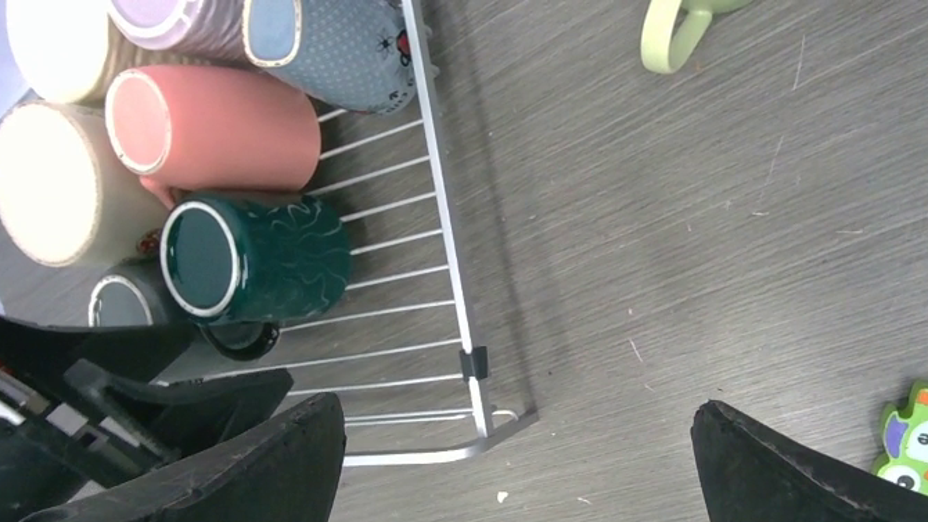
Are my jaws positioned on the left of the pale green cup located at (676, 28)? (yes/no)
yes

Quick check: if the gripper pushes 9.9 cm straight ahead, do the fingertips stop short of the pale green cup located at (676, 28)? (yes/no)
yes

